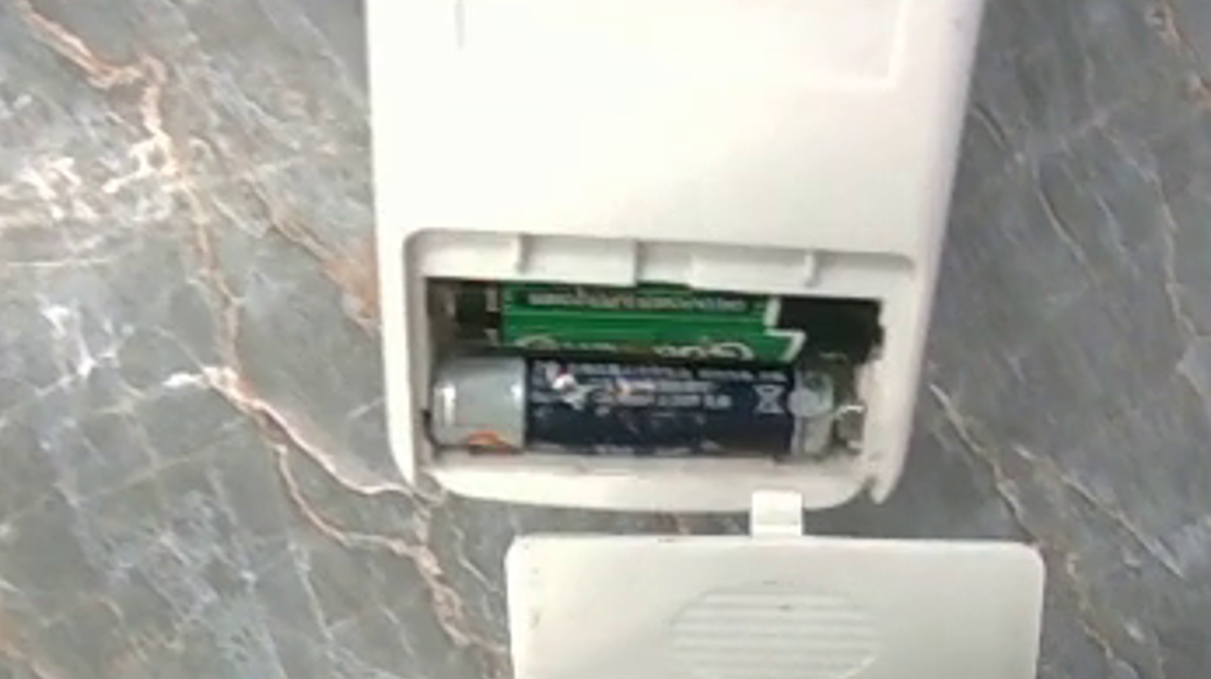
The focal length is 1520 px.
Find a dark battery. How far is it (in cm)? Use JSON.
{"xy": [635, 407], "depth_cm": 15.4}
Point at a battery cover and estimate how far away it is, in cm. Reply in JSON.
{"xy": [768, 677], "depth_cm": 14.3}
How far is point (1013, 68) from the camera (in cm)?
24.8
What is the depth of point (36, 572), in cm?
23.7
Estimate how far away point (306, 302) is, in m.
0.238
